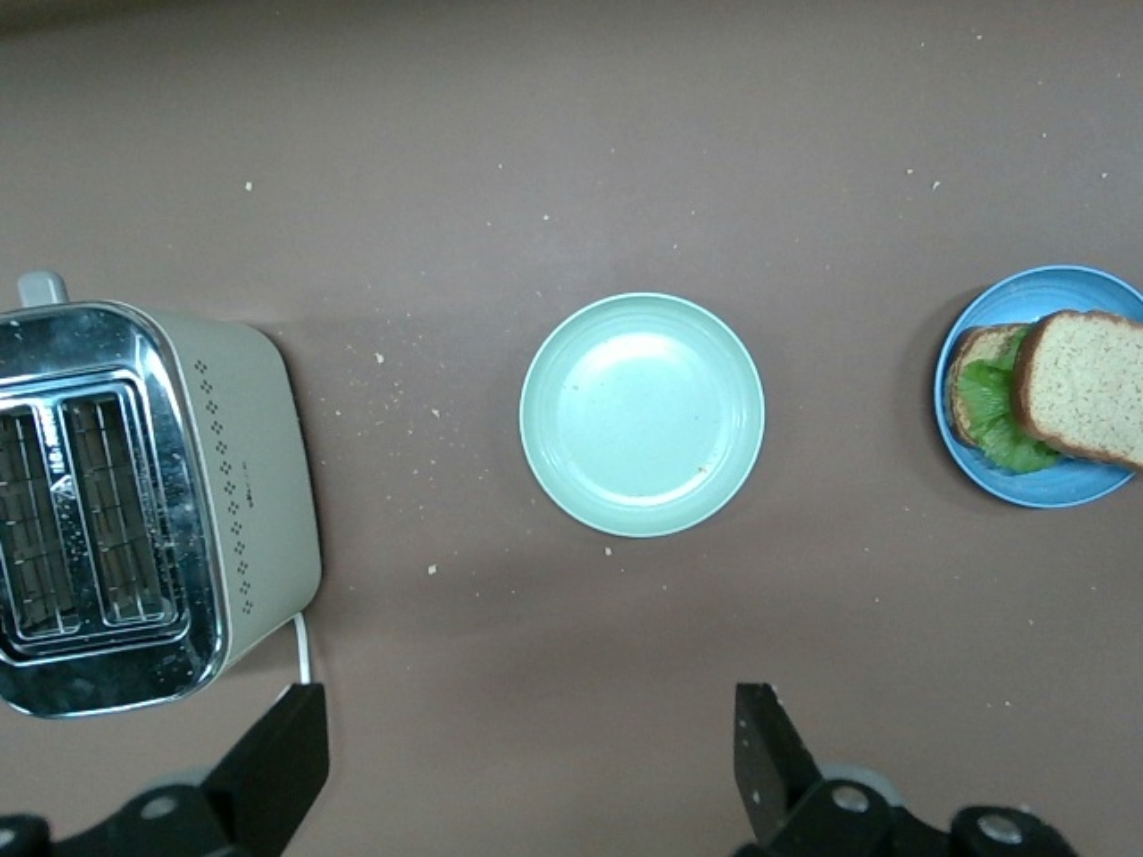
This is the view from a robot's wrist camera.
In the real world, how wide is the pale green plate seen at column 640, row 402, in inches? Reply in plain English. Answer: Just about 7.7in.
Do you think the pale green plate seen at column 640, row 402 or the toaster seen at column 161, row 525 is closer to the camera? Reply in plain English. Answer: That's the toaster.
